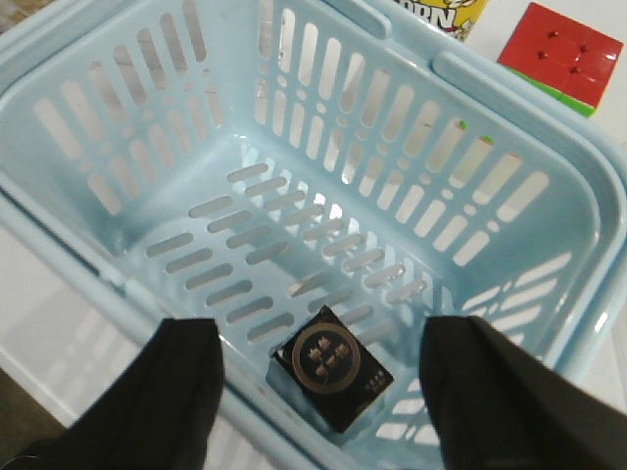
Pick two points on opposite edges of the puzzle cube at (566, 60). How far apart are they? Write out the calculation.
Real size ≈ 8.5 cm
Endpoints: (514, 34), (607, 81)
Size in pixels = √((607 − 514)² + (81 − 34)²) = 104 px
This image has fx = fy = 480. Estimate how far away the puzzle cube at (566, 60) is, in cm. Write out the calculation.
Distance = focal length × real size ÷ size in pixels = 480 × 8.5 ÷ 104 = 39.2 cm
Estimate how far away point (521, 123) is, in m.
0.267
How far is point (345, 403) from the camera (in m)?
0.332
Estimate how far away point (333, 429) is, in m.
0.328
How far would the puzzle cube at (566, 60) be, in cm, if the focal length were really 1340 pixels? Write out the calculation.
Distance = focal length × real size ÷ size in pixels = 1340 × 8.5 ÷ 104 = 109.5 cm
